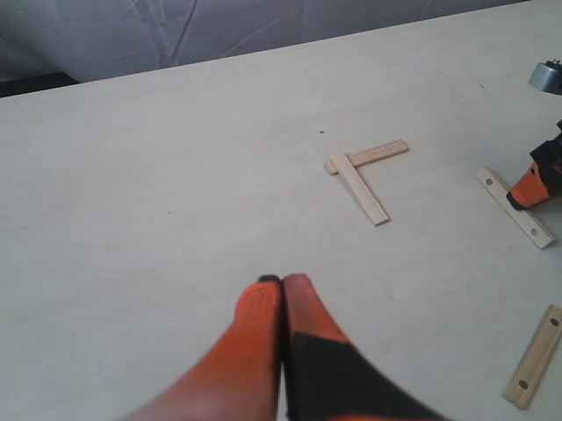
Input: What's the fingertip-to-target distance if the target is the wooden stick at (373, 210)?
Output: 15.3in.
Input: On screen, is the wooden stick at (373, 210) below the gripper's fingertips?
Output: No.
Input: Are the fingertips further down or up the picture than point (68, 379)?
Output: Up.
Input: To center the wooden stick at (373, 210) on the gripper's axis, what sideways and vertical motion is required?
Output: Right: 4.1in, down: 4.8in.
